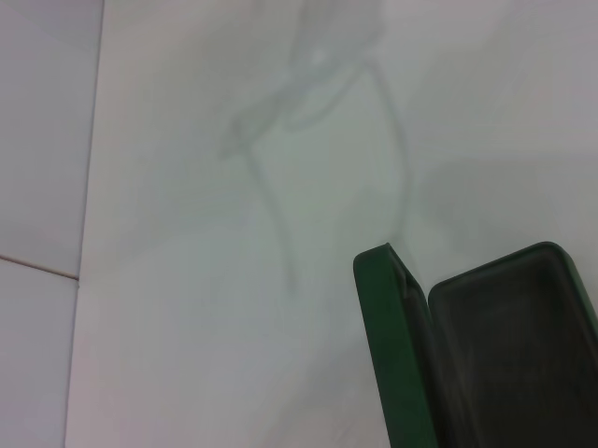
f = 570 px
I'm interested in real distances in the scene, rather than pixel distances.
the point at <118, 282> to the point at <163, 200> dist	7cm.
distance from camera to the point at <89, 306>	46cm.
Euclidean the point at <34, 236>–the point at <89, 306>	7cm.
the point at <34, 236> z distance from camera	47cm.
